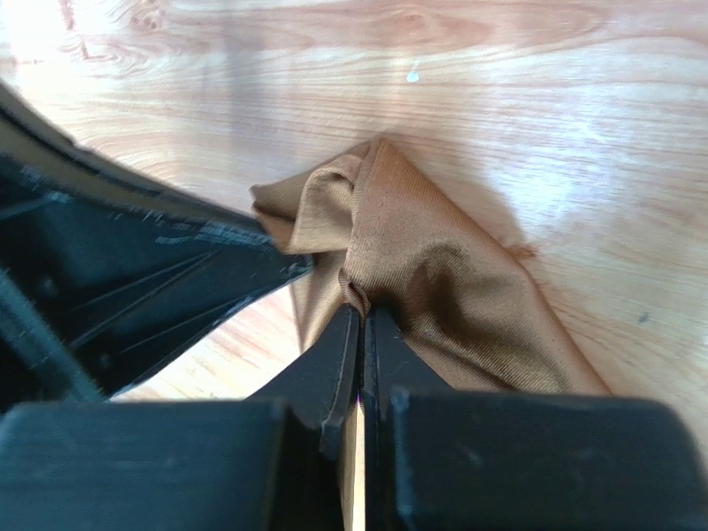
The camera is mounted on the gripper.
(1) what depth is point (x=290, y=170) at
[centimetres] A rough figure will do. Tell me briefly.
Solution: The depth of point (x=290, y=170) is 18 centimetres.
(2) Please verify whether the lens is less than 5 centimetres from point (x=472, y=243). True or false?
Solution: False.
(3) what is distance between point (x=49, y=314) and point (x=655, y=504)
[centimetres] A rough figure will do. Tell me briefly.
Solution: Point (x=655, y=504) lies at a distance from point (x=49, y=314) of about 14 centimetres.
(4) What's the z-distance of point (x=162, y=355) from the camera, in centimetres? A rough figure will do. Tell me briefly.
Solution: Point (x=162, y=355) sits 15 centimetres from the camera.
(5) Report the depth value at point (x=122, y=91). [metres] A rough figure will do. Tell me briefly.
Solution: Along the camera's viewing axis, point (x=122, y=91) is 0.25 metres out.
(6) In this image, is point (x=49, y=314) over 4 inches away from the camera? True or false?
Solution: True.
